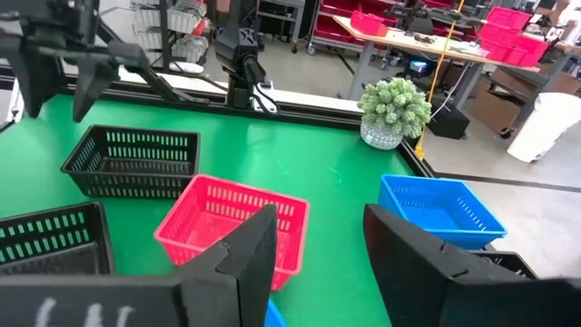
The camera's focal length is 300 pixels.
What's the along-axis gap between the gripper tips and the black basket seen at (128, 163)? Tell me briefly. 32.3 centimetres.
State the lateral offset of the black basket seen at (128, 163) with respect to the gripper tips. Tell me briefly. Maybe 25.8 centimetres left.
Work out how far the gripper fingertips are from the red basket seen at (219, 203). Answer in a sentence. The red basket seen at (219, 203) is 30.0 centimetres away.
